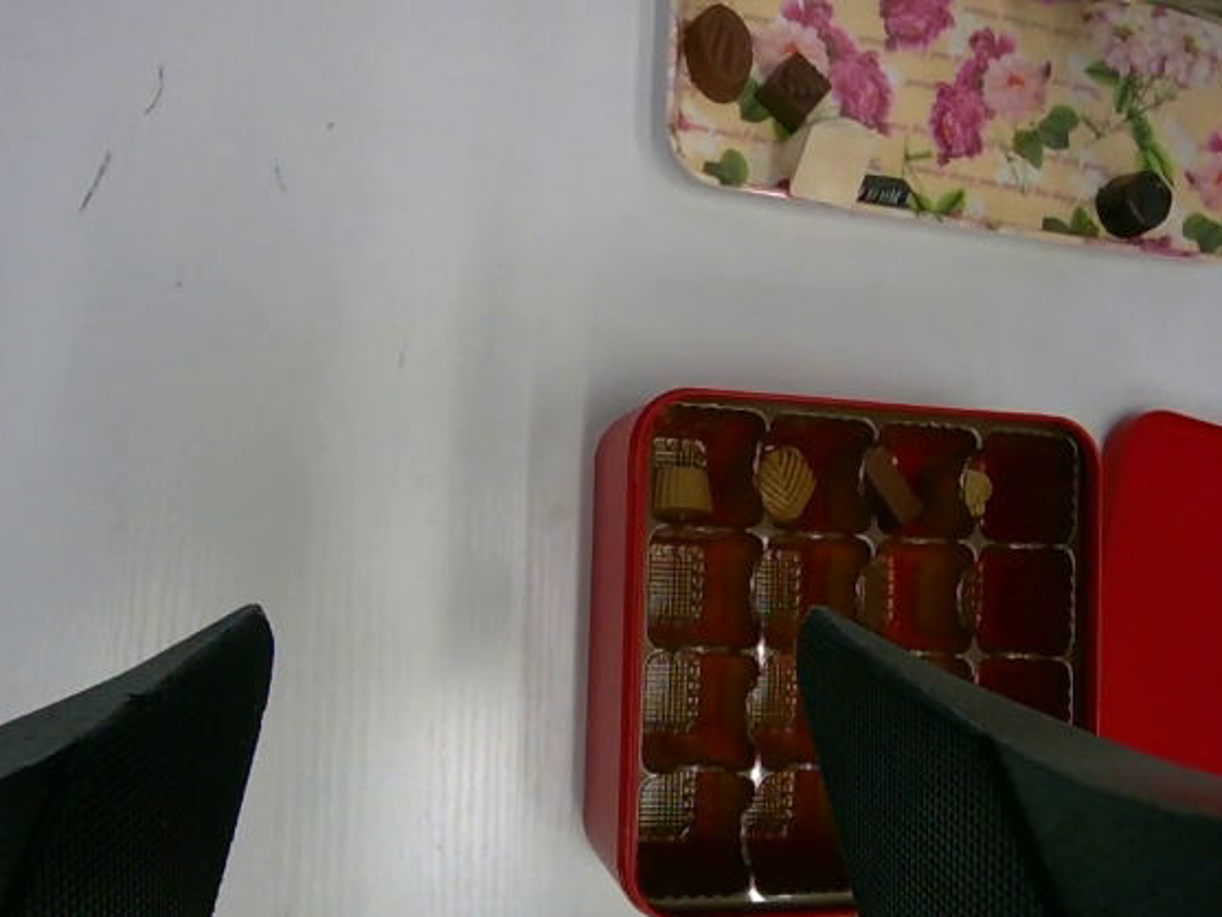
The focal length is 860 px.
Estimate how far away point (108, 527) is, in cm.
30.6
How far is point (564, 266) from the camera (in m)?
0.341
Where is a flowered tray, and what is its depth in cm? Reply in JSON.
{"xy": [1012, 104], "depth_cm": 37.8}
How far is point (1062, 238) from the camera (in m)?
0.377
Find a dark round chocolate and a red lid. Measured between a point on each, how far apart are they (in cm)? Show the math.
Dark round chocolate: at (718, 38), depth ≈ 34.5 cm
Red lid: at (1177, 564), depth ≈ 38.6 cm
Offset across the image ≈ 30.4 cm
Depth offset = 38.6 - 34.5 = 4.1 cm
Straight-line distance = √(offset across the image² + depth offset²) = √(30.4² + 4.1²) = 30.7 cm
